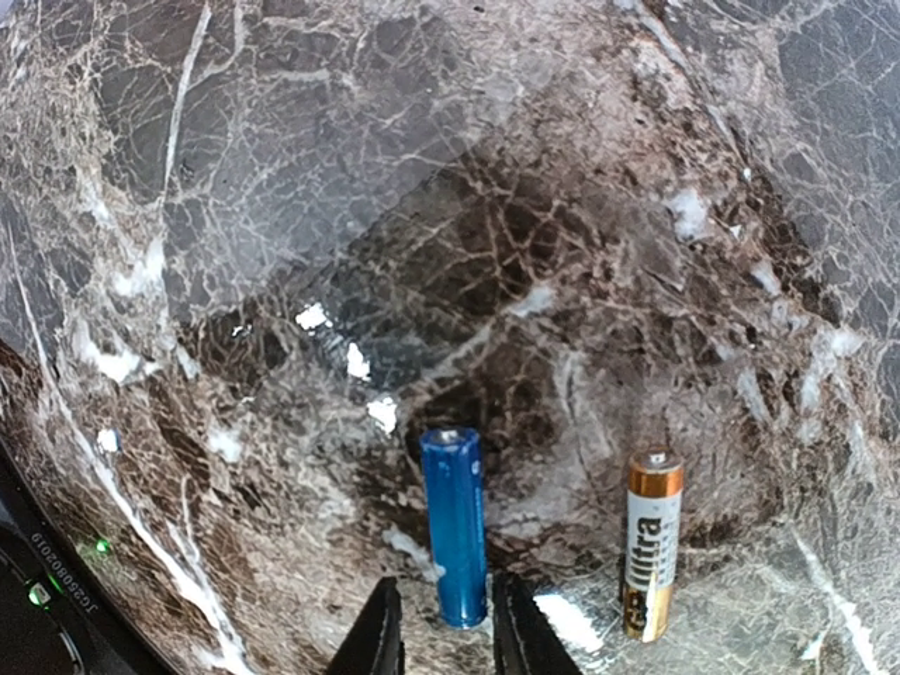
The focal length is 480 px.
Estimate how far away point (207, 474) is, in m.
0.100
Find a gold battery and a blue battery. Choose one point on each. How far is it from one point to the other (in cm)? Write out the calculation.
Gold battery: pixel (653, 542), depth ≈ 7.9 cm
Blue battery: pixel (454, 523), depth ≈ 8.2 cm
Difference in the image plane ≈ 3.8 cm
Depth difference = 8.2 - 7.9 = 0.3 cm
Straight-line distance = √(difference in the image plane² + depth difference²) = √(3.8² + 0.3²) = 3.8 cm
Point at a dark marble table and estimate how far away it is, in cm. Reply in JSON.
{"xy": [422, 211], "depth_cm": 8.2}
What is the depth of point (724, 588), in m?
0.086
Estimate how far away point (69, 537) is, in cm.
11.8
